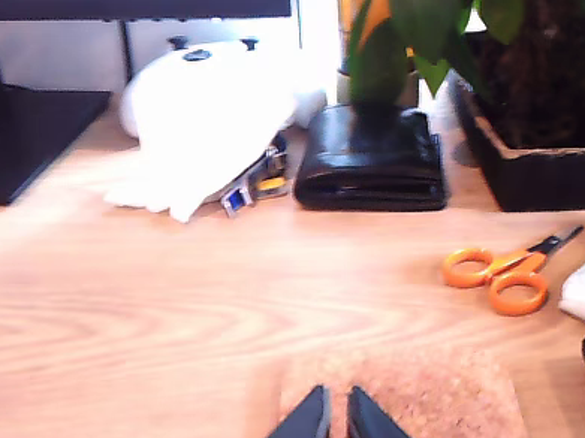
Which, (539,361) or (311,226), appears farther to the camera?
(311,226)

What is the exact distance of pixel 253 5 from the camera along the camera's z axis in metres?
0.397

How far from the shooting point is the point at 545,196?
403mm

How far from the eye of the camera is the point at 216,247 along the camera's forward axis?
1.316 feet

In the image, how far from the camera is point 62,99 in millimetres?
596

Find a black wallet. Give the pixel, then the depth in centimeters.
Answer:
[370,160], 42.5 centimeters

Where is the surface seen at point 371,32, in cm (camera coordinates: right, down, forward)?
(5.5, -12.8, 47.4)

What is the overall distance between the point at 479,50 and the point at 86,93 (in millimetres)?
341

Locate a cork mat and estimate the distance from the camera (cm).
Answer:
(460,425), 26.5 cm

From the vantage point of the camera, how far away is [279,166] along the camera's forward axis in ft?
1.527

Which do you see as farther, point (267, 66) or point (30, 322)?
point (267, 66)

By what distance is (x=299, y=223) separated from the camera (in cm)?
41.9

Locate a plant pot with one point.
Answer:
(579,142)

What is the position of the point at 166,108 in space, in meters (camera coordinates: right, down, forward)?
(-0.081, -0.071, 0.451)

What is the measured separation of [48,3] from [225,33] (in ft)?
0.602

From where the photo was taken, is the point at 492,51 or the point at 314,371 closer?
the point at 314,371

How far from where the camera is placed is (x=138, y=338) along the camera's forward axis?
335 millimetres

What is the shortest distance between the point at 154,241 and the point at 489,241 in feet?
0.645

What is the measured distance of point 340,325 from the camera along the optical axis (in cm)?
33.2
